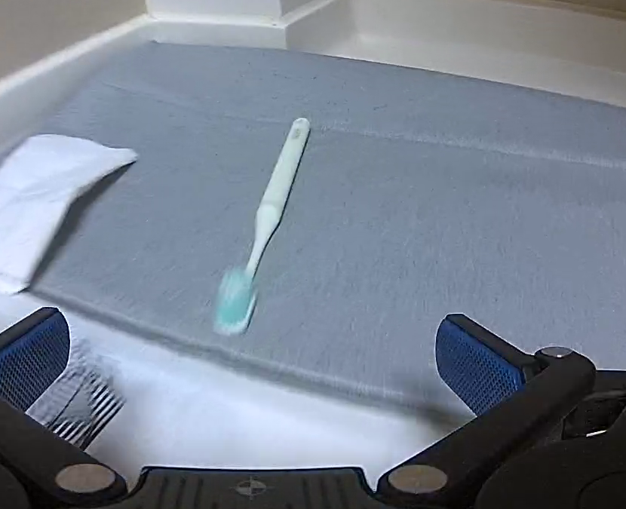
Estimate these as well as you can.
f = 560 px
Question: Judging from the image, how far is point <348, 344> from point <622, 28>, in mm? Format: JSON
Answer: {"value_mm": 407}

Question: Judging from the image, how far is point <75, 99> from point <81, 44>, in mm? Format: JSON
Answer: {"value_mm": 62}

Question: Judging from the image, how far is point <61, 283> from point <160, 165>, in mm? Format: JSON
Answer: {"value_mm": 109}

Question: What's the camera depth reading for point <348, 344>, in mm? Format: JSON
Answer: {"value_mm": 227}

